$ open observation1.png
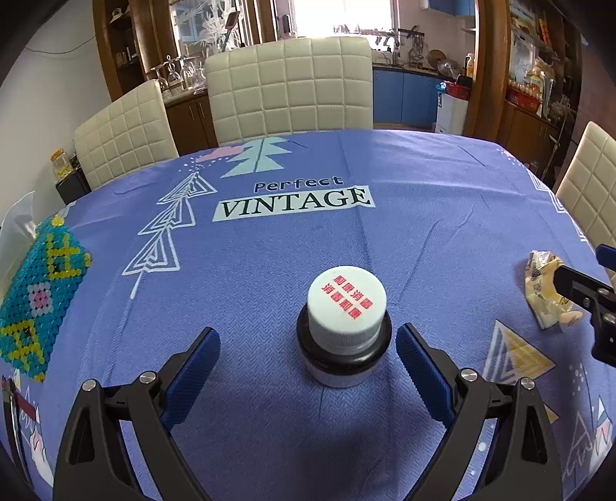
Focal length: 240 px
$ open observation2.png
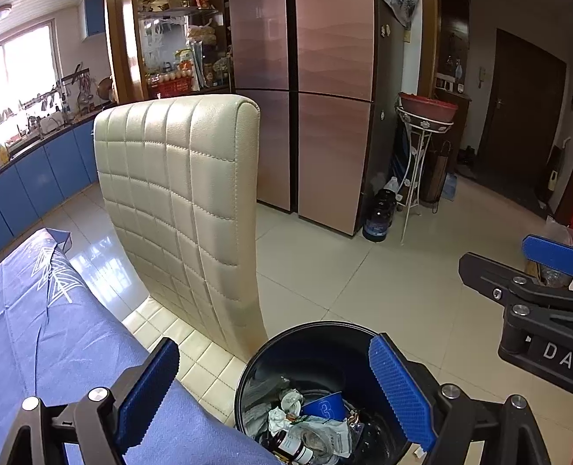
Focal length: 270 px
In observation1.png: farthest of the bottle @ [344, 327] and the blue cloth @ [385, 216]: the blue cloth
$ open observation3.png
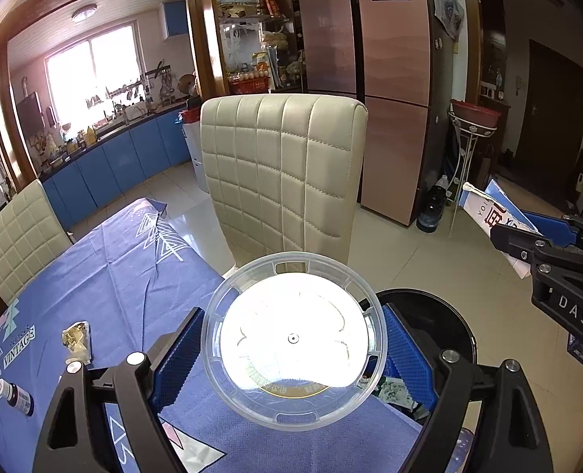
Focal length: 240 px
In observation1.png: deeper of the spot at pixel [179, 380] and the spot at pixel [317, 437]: the spot at pixel [317, 437]
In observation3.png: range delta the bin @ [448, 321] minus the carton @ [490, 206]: 18.7 cm
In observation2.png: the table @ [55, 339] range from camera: 22.5 cm
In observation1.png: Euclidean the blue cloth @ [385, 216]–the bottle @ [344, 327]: 16.1 cm
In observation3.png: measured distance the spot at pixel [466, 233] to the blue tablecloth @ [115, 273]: 185.8 cm
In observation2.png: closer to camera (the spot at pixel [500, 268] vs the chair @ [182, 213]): the spot at pixel [500, 268]
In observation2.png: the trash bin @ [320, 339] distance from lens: 35.2 cm
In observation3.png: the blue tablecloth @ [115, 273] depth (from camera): 34.6 cm
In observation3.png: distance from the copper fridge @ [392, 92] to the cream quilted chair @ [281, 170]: 107.8 cm
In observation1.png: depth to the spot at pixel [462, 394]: 6.0 cm
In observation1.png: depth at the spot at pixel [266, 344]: 14.5 cm
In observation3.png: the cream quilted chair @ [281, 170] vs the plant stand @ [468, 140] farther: the plant stand
